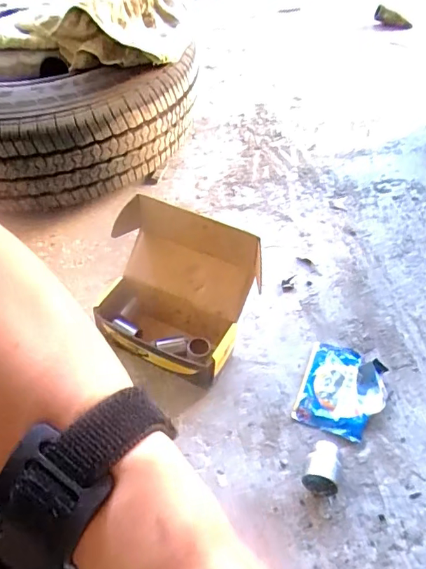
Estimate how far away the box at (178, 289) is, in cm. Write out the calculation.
Endpoints: (113, 224), (260, 293)
Physical size ≈ 20.8 cm
Apparent size = √((260 − 113)² + (293 − 224)²) = 162 px
Focal length ≈ 490 px
Depth = focal length × physical size / apparent size = 490 × 20.8 / 162 = 62.9 cm
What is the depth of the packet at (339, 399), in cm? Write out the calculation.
Endpoints: (303, 377), (385, 406)
Physical size ≈ 11.1 cm
Apparent size = √((385 − 303)² + (406 − 377)²) = 87 px
Depth = focal length × physical size / apparent size = 490 × 11.1 / 87 = 62.5 cm
